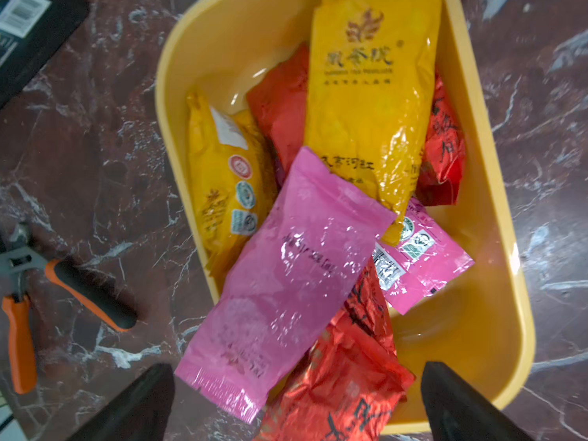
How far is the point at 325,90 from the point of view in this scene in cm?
12.3

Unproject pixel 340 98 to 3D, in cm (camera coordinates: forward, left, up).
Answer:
(12.0, -2.1, 5.2)

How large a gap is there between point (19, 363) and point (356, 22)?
45.5 cm

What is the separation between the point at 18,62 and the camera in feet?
0.799

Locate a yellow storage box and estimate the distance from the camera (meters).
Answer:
(504, 218), 0.120 meters

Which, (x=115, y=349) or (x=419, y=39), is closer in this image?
(x=419, y=39)

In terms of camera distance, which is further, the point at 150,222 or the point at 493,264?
the point at 150,222

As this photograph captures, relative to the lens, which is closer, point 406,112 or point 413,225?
point 406,112

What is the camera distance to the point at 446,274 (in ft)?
0.522

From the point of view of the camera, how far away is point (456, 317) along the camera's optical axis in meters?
0.181

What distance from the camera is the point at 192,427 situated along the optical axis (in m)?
0.272

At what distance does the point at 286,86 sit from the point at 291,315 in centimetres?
13.3

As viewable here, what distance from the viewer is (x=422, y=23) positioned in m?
0.103

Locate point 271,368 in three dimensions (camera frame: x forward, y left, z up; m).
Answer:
(0.132, 0.011, -0.070)

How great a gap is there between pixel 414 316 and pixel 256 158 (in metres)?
0.155

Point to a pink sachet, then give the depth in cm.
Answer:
(286, 274), 12.3 cm

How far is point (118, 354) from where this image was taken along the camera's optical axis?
28.7cm

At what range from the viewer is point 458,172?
13.2 centimetres

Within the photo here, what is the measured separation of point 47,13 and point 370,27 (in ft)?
0.893

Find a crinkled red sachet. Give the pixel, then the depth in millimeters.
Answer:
(337, 397), 131 millimeters
